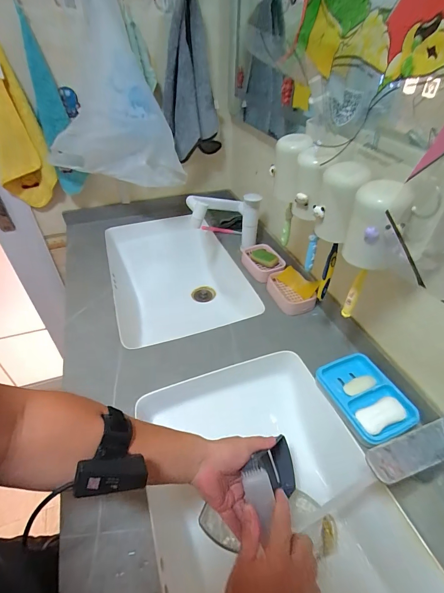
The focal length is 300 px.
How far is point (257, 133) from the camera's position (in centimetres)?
84.6

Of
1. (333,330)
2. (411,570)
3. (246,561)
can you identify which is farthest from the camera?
(333,330)

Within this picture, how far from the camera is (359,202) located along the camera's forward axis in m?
0.38

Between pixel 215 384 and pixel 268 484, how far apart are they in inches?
9.91

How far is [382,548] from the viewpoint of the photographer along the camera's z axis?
1.671 feet

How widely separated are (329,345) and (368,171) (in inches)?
16.07

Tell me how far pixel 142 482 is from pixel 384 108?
1.974 feet

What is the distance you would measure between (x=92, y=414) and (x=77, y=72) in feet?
2.65

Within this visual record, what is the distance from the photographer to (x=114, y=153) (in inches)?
30.28

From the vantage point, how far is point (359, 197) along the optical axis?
0.38m

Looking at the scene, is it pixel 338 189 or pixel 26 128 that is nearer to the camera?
pixel 338 189

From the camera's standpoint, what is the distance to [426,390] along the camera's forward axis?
528 millimetres

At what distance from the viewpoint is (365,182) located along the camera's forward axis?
14.78 inches

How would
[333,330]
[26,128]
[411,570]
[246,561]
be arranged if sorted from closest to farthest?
[246,561]
[411,570]
[333,330]
[26,128]

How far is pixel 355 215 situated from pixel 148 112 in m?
0.62

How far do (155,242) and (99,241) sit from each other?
18.0 centimetres

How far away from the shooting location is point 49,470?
12.38 inches

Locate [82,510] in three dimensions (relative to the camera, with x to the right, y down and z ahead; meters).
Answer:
(-0.194, 0.299, 0.422)

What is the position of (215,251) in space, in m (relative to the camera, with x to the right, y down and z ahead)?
(-0.022, -0.149, 0.992)

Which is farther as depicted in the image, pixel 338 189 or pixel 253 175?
pixel 253 175

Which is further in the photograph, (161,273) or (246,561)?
(161,273)

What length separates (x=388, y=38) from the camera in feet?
1.27

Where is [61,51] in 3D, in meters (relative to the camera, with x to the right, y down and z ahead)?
(-0.381, -0.578, 0.716)
